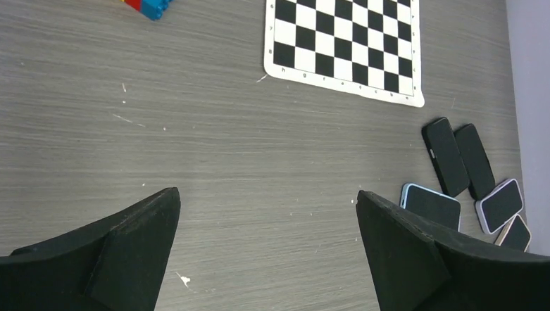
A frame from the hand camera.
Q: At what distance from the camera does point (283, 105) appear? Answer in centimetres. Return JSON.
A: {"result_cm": 45.9}
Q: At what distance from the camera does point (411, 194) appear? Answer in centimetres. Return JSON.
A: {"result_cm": 54.4}
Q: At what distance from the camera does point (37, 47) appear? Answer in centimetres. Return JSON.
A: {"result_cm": 33.1}
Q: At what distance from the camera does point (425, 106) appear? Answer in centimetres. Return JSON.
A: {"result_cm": 59.8}
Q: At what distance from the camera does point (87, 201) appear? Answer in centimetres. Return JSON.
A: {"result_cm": 33.6}
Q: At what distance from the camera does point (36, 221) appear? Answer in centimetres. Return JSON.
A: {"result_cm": 31.4}
